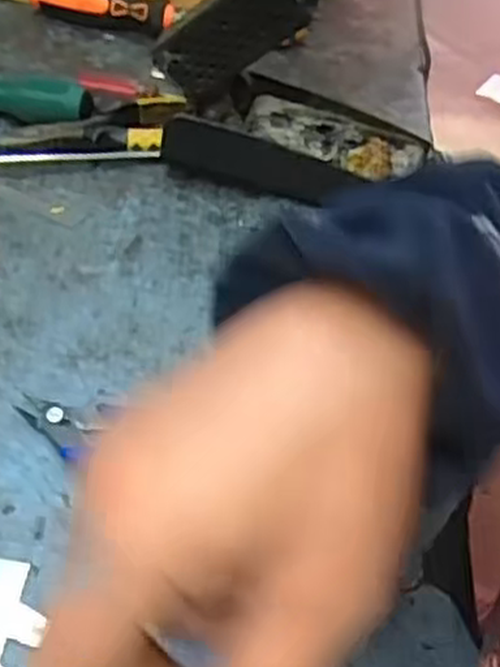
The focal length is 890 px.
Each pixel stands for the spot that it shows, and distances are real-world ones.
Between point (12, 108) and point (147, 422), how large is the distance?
38.8 centimetres

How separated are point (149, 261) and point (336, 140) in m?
0.160

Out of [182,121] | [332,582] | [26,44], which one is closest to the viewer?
[332,582]

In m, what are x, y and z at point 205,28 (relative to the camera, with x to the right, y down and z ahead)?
(-0.025, -0.170, 0.481)

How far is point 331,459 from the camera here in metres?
0.229

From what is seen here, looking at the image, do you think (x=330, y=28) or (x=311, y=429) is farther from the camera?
(x=330, y=28)

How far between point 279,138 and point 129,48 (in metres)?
0.175

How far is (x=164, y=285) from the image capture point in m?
0.485

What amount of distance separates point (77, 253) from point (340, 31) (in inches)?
13.33

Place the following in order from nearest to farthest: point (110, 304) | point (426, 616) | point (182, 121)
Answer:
point (426, 616), point (110, 304), point (182, 121)

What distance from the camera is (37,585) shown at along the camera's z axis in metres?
0.364

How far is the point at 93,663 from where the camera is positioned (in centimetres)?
23.5

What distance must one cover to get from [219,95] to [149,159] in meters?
0.067

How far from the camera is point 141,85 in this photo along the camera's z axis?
0.599 m

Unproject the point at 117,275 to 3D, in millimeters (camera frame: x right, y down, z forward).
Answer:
(-73, -32, 485)

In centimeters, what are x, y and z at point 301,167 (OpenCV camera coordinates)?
(3.0, -9.8, 51.9)

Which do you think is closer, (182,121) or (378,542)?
(378,542)

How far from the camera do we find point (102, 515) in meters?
0.228

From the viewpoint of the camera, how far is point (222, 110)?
529 millimetres

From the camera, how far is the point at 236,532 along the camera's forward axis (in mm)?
222

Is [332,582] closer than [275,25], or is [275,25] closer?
[332,582]

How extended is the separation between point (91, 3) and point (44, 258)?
282 millimetres

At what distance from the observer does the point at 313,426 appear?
22.9cm
